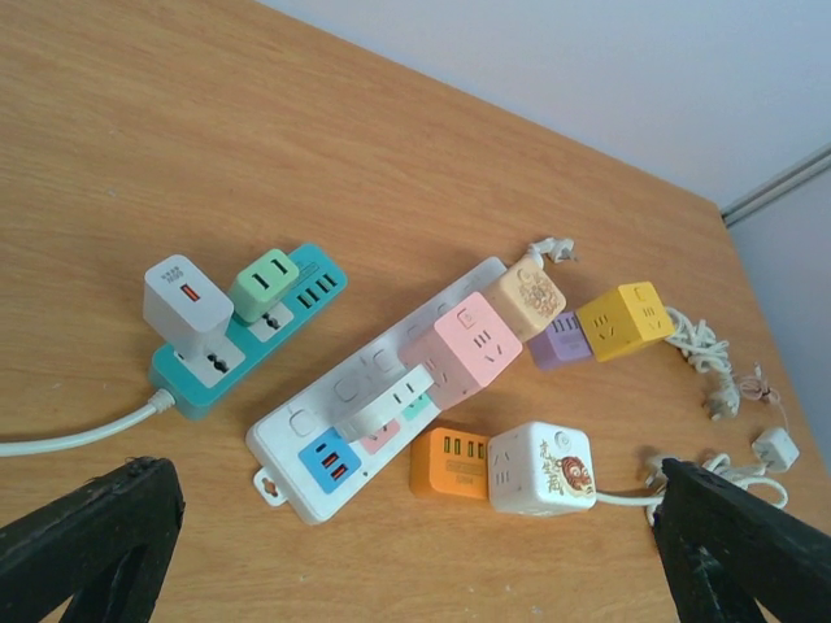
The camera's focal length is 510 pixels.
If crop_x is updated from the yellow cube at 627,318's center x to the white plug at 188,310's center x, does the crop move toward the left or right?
Left
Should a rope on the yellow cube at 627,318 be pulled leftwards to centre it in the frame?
Yes
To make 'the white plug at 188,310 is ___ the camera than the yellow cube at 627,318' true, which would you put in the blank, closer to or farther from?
Closer to
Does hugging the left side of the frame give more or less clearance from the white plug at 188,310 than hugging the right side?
Less
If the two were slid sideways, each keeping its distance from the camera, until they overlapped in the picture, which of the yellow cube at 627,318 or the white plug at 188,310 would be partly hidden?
The yellow cube
